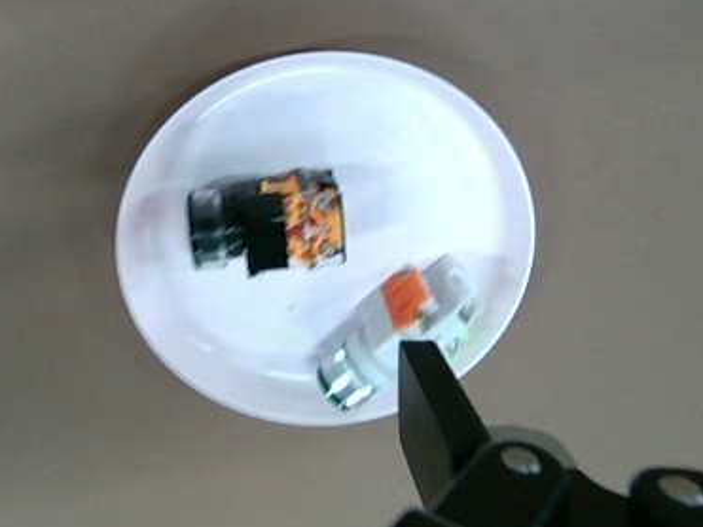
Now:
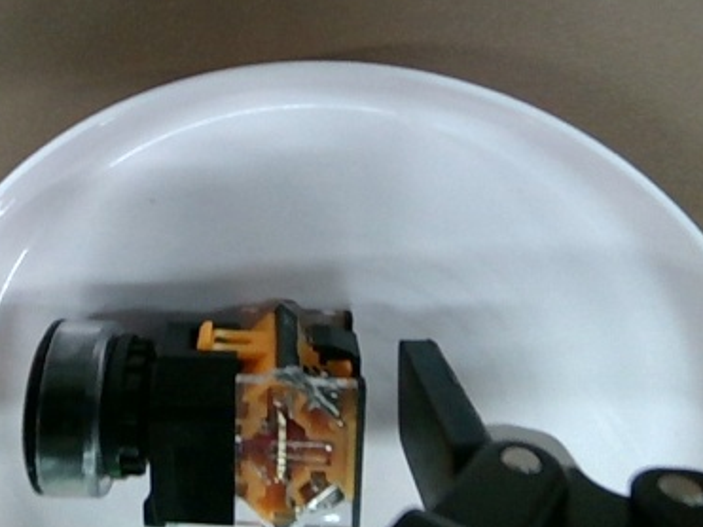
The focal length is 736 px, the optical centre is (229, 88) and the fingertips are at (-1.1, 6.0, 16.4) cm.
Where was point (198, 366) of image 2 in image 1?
[264, 199]
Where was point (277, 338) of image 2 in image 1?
[298, 182]
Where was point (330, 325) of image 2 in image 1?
[322, 174]
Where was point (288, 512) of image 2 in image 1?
[314, 259]
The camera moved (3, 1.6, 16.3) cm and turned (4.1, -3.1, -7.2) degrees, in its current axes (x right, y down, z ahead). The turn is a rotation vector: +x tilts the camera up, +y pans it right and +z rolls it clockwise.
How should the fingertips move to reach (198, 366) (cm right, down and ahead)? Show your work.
Same point in image 1: (264, 199)
Lens distortion: small
Corrected for the turn = (264, 199) rotated by (-4.1, 3.1, 7.2) degrees = (287, 260)
Shift in y = 260 - 366 = -106 px
Pixels from centre = 260 - 88 = 172 px
Depth = (focal length · move down - pixels from centre · move ahead) / shift = (736 · 1.6 - 172 · 16.3) / (-106) = (1177.6 - 2803.6) / (-106) = -1626 / (-106) = 15.3 cm
Right of the camera = (x - centre x) · depth / focal length = (198 - 229) · 15.3 / 736 = -0.6 cm
Down from the camera = (y - centre y) · depth / focal length = (366 - 88) · 15.3 / 736 = 5.8 cm
From the fingertips = (right, down, depth) - fingertips = (-0.6, 5.8, 15.3) - (-1.1, 6.0, 16.4) = (0.5, -0.2, -1.1) cm
Would the fingertips close on that exact spot? yes
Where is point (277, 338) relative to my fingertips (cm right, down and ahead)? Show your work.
Same point in image 1: (298, 182)
Lens distortion: small
Corrected for the turn = (298, 182) rotated by (-4.1, 3.1, 7.2) degrees = (323, 247)
Shift in y = 247 - 338 = -91 px
Pixels from centre = 247 - 88 = 159 px
Depth = (focal length · move down - pixels from centre · move ahead) / shift = (736 · 1.6 - 159 · 16.3) / (-91) = (1177.6 - 2591.7) / (-91) = -1414.1 / (-91) = 15.5 cm
Right of the camera = (x - centre x) · depth / focal length = (277 - 229) · 15.5 / 736 = 1.0 cm
Down from the camera = (y - centre y) · depth / focal length = (338 - 88) · 15.5 / 736 = 5.3 cm
From the fingertips = (right, down, depth) - fingertips = (1.0, 5.3, 15.5) - (-1.1, 6.0, 16.4) = (2.1, -0.7, -0.9) cm
Would the fingertips close on that exact spot? maybe
